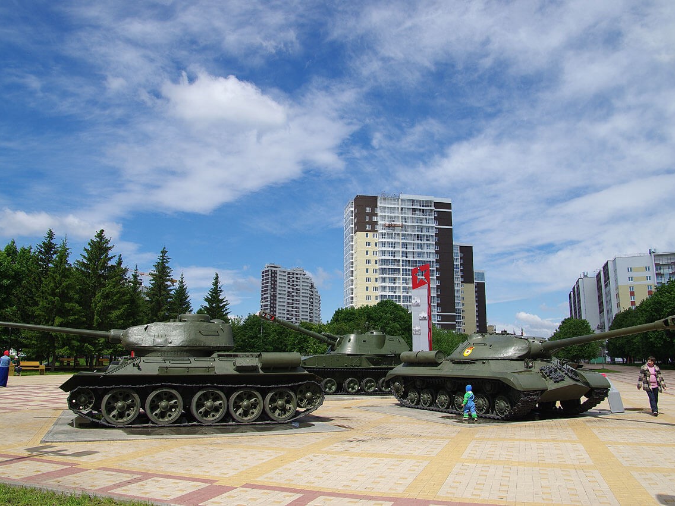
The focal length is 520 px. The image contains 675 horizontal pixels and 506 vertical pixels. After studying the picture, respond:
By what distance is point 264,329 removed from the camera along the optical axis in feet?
209

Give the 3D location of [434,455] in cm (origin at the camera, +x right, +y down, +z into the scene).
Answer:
(176, 369, 945)

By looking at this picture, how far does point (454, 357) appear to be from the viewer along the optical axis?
17120 millimetres

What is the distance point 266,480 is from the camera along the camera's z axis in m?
7.50

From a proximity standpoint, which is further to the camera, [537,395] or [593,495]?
[537,395]

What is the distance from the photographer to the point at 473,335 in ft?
57.3

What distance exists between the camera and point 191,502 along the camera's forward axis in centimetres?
635

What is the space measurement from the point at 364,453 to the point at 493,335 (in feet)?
28.2

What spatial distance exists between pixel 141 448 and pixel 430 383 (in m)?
10.4

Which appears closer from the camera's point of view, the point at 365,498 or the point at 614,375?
the point at 365,498

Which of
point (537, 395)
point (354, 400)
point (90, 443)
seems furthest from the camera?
point (354, 400)

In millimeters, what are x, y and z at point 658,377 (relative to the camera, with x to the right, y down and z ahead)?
(9389, 3656, 15283)

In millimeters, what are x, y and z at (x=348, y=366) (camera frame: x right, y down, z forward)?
(480, 5129, 23411)

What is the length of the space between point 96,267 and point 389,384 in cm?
3373

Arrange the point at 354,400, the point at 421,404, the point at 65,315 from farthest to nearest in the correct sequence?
1. the point at 65,315
2. the point at 354,400
3. the point at 421,404

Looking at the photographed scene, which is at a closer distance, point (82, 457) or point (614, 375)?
point (82, 457)

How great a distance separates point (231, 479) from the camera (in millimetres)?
7576

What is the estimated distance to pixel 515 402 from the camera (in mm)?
14382

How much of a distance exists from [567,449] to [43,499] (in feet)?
29.2

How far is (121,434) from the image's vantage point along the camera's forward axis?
11.5 m

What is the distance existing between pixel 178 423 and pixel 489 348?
9456 mm

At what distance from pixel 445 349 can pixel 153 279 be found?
3226cm

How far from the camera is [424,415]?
52.8ft
